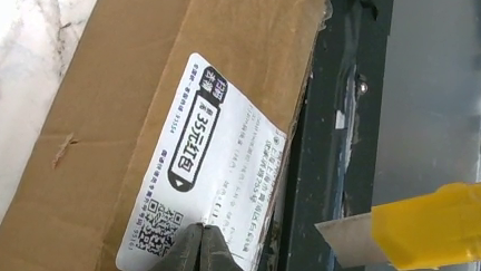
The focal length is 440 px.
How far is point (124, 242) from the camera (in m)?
0.129
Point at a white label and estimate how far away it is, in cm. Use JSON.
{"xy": [217, 157], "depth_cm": 15.7}
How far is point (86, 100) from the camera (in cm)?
16.6
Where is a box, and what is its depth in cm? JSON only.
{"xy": [202, 27], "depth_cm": 14.8}
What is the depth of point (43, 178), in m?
0.164
